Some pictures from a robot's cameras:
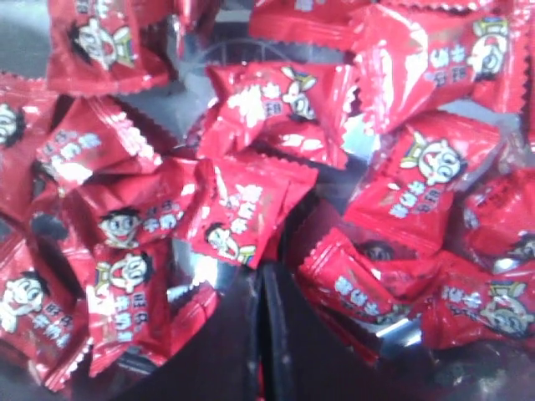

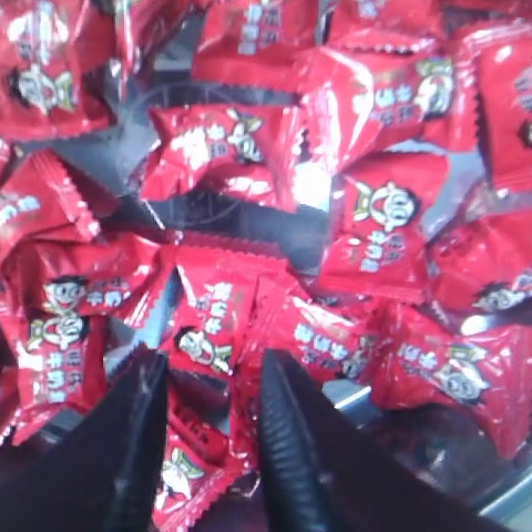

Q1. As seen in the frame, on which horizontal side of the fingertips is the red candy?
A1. right

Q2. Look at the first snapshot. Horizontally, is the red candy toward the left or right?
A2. right

